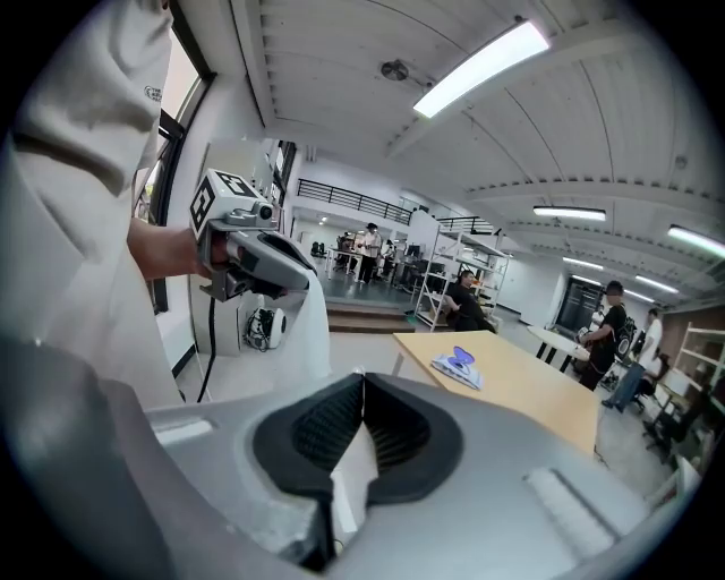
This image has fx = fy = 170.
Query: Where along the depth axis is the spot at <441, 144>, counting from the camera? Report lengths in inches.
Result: Approximately 77.5 inches
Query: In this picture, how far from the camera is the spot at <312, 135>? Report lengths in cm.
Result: Approximately 206.7 centimetres
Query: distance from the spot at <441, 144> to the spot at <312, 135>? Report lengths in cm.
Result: Approximately 198.3 centimetres
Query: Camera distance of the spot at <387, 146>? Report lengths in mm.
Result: Approximately 2332 millimetres
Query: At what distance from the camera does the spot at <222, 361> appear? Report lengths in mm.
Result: Approximately 1284 millimetres
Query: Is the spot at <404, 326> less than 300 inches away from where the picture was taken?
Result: Yes
